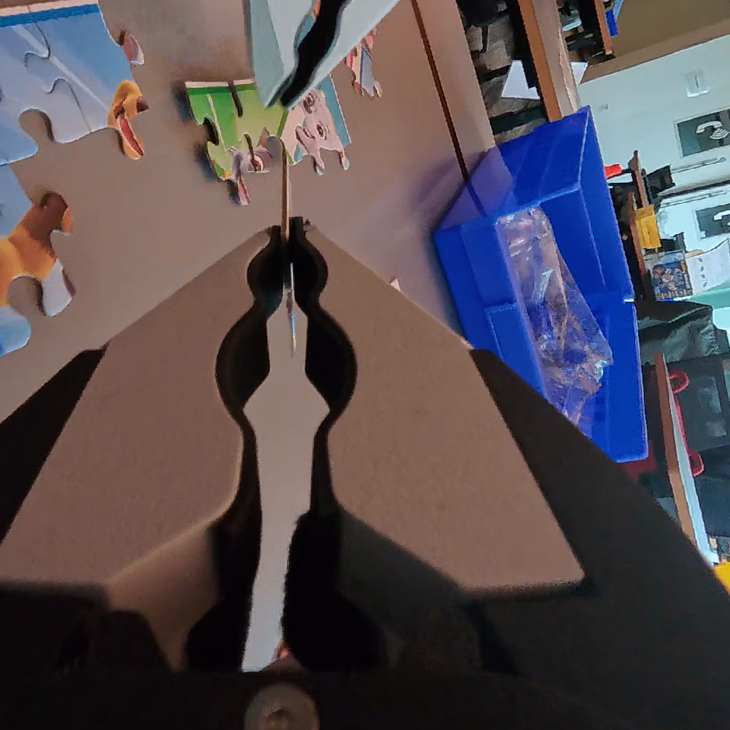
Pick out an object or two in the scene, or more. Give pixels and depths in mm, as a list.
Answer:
- blue bin (543, 273): 470 mm

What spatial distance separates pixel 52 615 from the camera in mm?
61

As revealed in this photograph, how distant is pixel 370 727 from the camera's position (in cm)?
5.4

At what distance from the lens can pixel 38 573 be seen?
0.064 m

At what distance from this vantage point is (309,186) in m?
0.303

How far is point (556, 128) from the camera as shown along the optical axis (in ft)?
1.963

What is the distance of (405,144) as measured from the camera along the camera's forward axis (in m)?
0.434

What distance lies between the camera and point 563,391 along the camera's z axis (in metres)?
0.497

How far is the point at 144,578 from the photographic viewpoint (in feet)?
0.214
